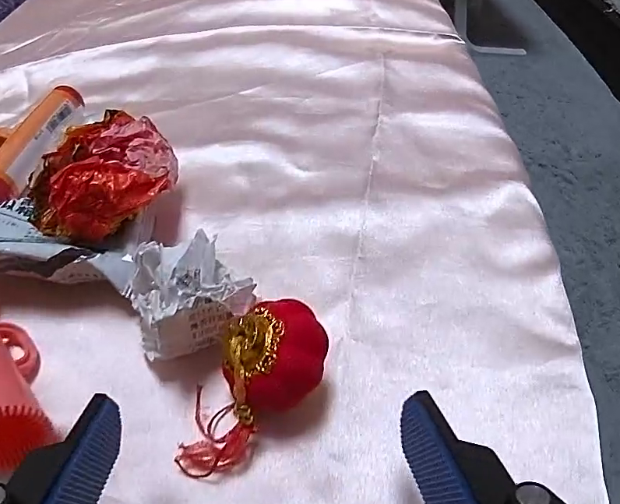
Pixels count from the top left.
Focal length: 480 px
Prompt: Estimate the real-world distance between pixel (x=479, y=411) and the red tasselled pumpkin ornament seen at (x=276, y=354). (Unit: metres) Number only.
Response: 0.073

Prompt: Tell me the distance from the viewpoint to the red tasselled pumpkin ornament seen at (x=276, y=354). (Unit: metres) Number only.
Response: 0.136

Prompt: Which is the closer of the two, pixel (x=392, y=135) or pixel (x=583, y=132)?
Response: pixel (x=392, y=135)

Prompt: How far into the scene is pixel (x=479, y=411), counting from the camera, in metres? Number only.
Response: 0.149

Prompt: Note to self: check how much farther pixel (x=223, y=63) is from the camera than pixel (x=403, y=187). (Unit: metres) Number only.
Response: 0.089

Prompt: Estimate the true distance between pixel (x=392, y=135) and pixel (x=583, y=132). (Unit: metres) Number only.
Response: 0.841

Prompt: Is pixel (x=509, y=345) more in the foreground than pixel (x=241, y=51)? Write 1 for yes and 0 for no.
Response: 1

